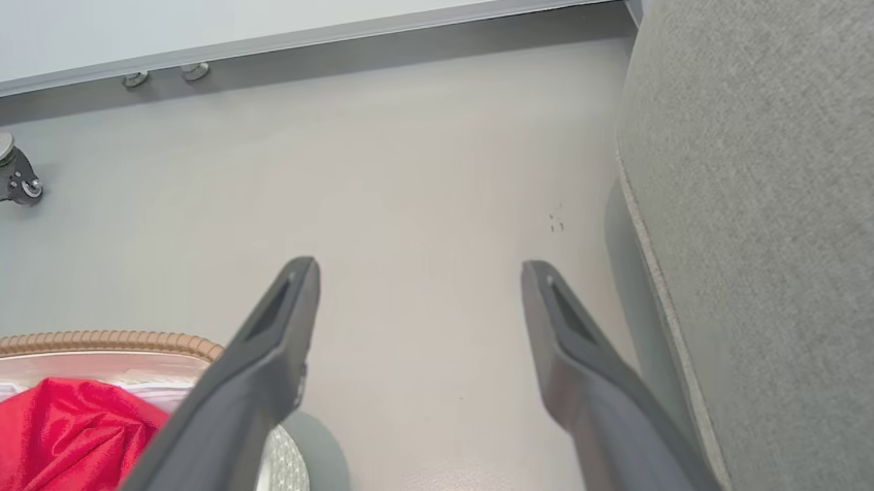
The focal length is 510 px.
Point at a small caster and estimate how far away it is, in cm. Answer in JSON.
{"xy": [13, 185], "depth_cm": 57.1}
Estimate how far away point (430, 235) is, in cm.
48.2
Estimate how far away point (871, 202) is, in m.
0.140
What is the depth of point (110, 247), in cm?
54.6
